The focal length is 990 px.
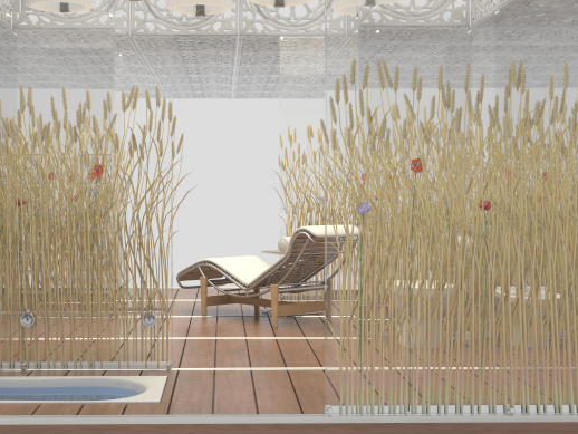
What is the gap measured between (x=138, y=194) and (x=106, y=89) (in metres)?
0.66

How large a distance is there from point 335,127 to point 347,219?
0.44 meters

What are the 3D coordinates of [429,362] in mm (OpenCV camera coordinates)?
(671, 697, 4818)

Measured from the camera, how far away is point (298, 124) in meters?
9.75

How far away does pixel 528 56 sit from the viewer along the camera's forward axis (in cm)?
481

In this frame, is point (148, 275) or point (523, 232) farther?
point (148, 275)

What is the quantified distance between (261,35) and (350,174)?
654cm

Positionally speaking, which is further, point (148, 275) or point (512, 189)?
point (148, 275)

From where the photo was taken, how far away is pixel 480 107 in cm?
480

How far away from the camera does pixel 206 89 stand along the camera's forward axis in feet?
55.0

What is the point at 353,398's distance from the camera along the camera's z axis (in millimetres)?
4799

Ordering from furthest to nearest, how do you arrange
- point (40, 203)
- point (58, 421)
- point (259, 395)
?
point (40, 203) → point (259, 395) → point (58, 421)

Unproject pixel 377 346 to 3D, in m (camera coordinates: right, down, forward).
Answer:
(0.42, 0.62, 4.80)

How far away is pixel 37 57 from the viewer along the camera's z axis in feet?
19.3

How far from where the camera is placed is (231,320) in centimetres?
827

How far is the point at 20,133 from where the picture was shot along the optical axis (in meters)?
5.88

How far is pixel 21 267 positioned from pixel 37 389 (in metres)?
0.77

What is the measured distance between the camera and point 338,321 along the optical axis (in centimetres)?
478

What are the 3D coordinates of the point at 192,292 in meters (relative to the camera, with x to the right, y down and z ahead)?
(-1.02, 0.80, 10.47)

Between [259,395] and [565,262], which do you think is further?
[259,395]

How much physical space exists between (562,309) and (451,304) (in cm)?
54

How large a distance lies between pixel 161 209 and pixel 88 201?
1.44 feet

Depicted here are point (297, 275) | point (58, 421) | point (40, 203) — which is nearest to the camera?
point (58, 421)
